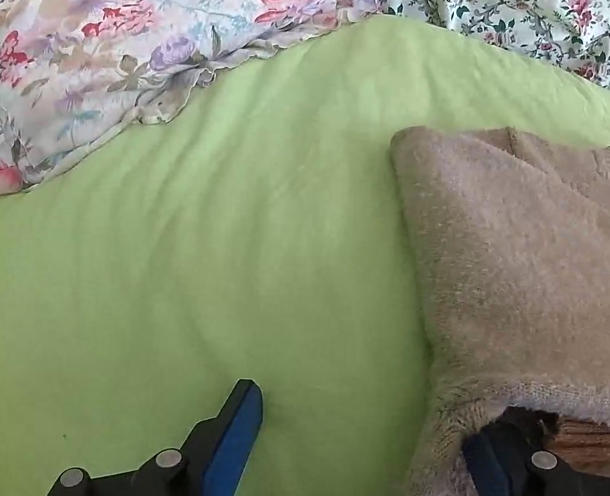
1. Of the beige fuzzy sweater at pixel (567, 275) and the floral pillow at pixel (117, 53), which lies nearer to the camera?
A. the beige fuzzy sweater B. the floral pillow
A
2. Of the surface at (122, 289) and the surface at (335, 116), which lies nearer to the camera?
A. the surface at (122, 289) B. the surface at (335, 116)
A
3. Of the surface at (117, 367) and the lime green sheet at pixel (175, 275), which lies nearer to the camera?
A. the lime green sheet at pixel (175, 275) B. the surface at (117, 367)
B
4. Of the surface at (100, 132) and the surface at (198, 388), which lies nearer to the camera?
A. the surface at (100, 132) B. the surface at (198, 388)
B
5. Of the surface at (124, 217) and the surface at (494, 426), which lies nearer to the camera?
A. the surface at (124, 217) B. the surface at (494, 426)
B
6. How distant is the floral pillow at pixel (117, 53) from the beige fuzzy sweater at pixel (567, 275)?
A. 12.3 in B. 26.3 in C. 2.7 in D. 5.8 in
A
